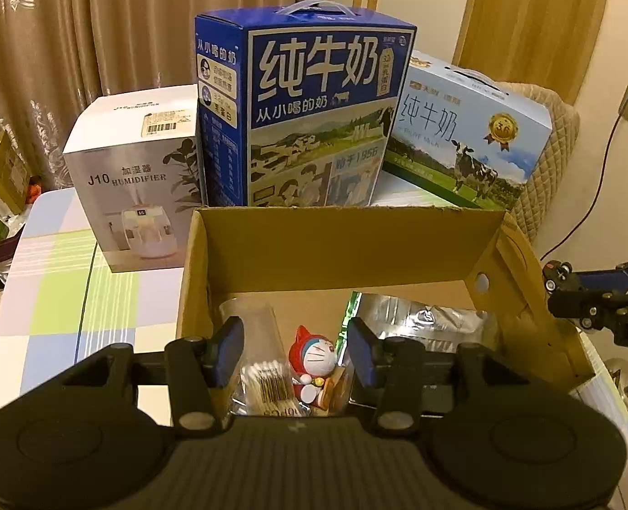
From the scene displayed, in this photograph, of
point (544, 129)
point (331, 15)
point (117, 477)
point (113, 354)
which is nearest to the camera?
point (117, 477)

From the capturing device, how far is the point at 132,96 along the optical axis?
308 millimetres

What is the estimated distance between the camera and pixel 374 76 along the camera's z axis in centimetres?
32.2

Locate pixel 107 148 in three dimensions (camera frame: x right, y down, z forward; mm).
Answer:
(-184, -94, 250)

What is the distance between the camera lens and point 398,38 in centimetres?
30.3

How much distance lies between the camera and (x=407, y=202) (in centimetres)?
53.4

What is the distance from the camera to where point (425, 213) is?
321 millimetres

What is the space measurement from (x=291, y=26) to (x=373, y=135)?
195 mm

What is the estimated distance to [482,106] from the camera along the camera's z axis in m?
0.417

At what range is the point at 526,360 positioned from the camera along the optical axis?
0.978 feet

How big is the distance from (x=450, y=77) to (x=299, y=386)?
1.506ft

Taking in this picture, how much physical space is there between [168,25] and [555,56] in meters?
1.226

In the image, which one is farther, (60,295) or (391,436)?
(60,295)

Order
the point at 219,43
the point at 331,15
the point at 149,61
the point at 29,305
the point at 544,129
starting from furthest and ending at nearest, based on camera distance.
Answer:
1. the point at 149,61
2. the point at 544,129
3. the point at 29,305
4. the point at 331,15
5. the point at 219,43

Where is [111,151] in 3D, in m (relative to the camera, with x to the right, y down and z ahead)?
(-0.181, -0.092, 0.254)

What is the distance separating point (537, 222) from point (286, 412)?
0.942m

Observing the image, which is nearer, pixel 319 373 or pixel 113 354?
pixel 113 354

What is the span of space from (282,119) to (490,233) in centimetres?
26.5

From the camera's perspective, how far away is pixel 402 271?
392mm

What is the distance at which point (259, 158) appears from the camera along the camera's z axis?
0.987 feet

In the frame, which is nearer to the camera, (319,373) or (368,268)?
(319,373)

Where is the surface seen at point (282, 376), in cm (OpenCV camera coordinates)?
(-2.5, 10.1, 26.9)

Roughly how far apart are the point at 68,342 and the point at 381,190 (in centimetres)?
50.4
